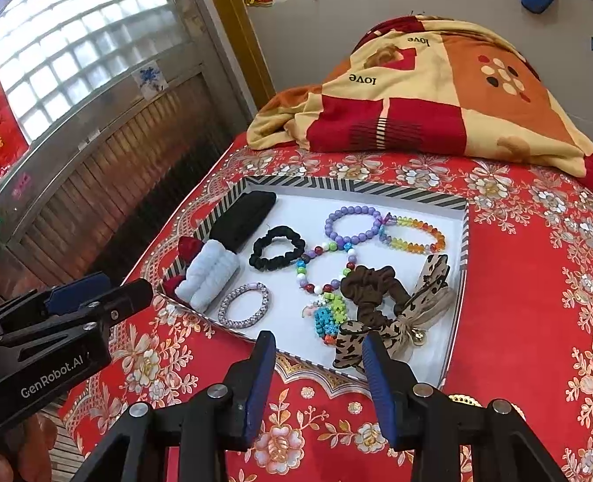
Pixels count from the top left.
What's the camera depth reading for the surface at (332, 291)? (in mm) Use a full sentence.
Seen from the camera, the surface at (332, 291) lies at a depth of 278 millimeters.
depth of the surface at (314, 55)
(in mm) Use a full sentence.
In camera coordinates, the surface at (314, 55) has a depth of 694 millimeters.
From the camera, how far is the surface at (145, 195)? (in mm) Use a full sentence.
The surface at (145, 195) appears at a camera distance of 543 millimeters.
